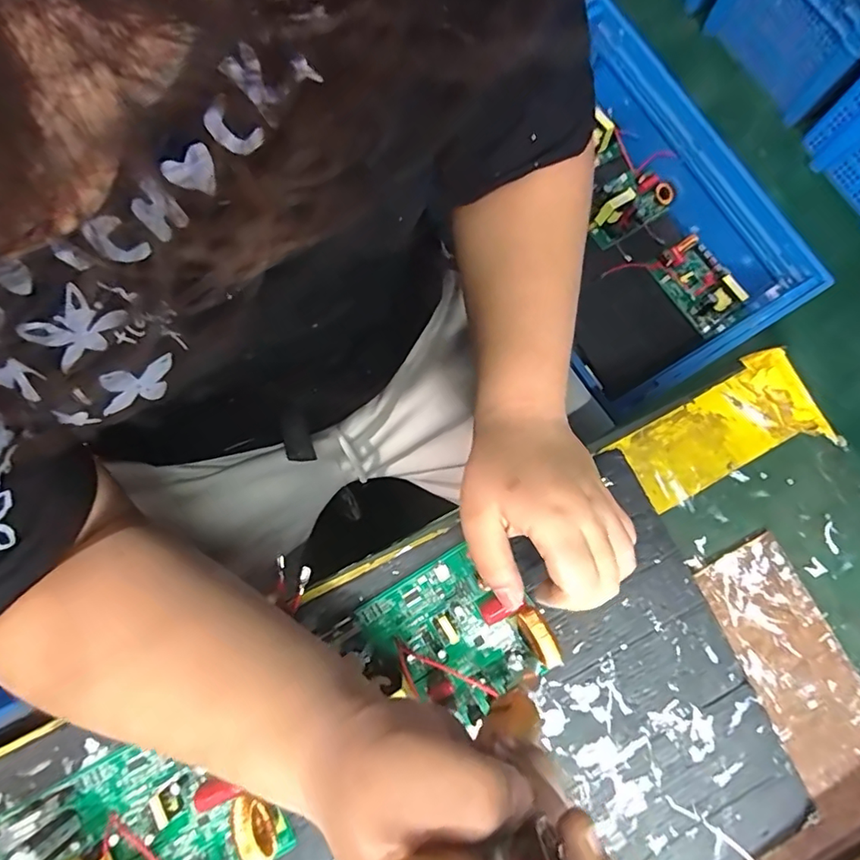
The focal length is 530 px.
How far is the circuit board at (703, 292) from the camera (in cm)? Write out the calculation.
Endpoints: (666, 248), (730, 324)
True span ≈ 15.2 cm
Apparent span = √((730 - 666)² + (324 - 248)²) = 99 px
Distance = focal length × true span / apparent span = 530 × 15.2 / 99 = 81.4 cm
